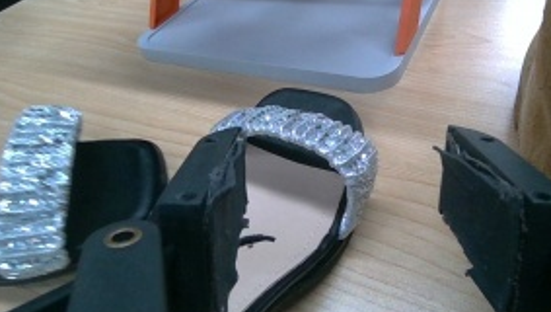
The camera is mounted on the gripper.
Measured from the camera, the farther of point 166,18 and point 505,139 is point 166,18.
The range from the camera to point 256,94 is 0.309 m.
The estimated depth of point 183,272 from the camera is 0.076 m.
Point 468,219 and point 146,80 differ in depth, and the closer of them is point 468,219.
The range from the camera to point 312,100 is 0.254 m.
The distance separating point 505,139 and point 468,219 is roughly 0.169 m.
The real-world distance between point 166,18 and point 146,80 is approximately 0.087 m.
